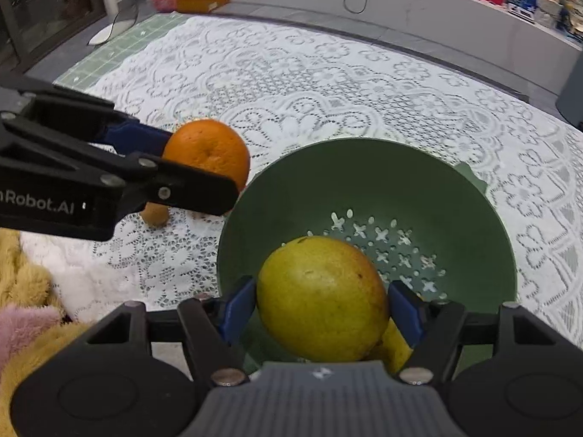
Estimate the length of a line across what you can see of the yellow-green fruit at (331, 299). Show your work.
Physical size ≈ 5.6 cm
Edge pixels: (257, 299), (387, 299)
Apparent size = 387 − 257 = 130 px
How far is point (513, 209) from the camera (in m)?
0.32
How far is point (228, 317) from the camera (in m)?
0.10
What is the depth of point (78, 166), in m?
0.07
